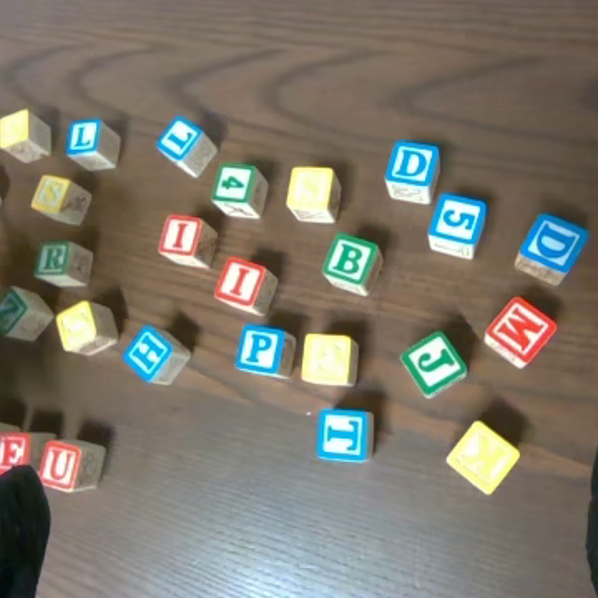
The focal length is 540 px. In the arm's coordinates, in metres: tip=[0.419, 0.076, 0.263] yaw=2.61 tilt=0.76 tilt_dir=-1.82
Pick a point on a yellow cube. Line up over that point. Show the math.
Yellow cube: at (484, 457)
Going straight down, the gripper lands at: (410, 471)
Offset right in the picture ≈ 0.045 m
Offset up in the picture ≈ 0.009 m
Picture right, in the arm's axes = (cos(yaw), sin(yaw)) = (cos(2.61), sin(2.61)) = (-0.862, 0.507)
Picture up, in the arm's axes = (-sin(yaw), cos(yaw)) = (-0.507, -0.862)
Move = offset right · picture right + offset up · picture up = 0.045 · (-0.862, 0.507) + 0.009 · (-0.507, -0.862) = (-0.043, 0.015) m
Target = tip + move = (0.419, 0.076) + (-0.043, 0.015) = (0.376, 0.091) m
Length of the move = √((-0.043)² + 0.015²) = 0.046 m
Already lined up (within 0.02 m)? 0.046 ≥ 0.02, so no
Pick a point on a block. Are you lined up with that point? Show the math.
Block: at (550, 248)
Going straight down, the gripper lands at: (410, 471)
Offset right in the picture ≈ 0.093 m
Offset up in the picture ≈ 0.129 m
Picture right, in the arm's axes = (cos(yaw), sin(yaw)) = (cos(2.61), sin(2.61)) = (-0.862, 0.507)
Picture up, in the arm's axes = (-sin(yaw), cos(yaw)) = (-0.507, -0.862)
Move = offset right · picture right + offset up · picture up = 0.093 · (-0.862, 0.507) + 0.129 · (-0.507, -0.862) = (-0.146, -0.064) m
Target = tip + move = (0.419, 0.076) + (-0.146, -0.064) = (0.273, 0.012) m
Length of the move = √((-0.146)² + (-0.064)²) = 0.159 m
Lined up (within 0.02 m)? 0.159 ≥ 0.02, so no
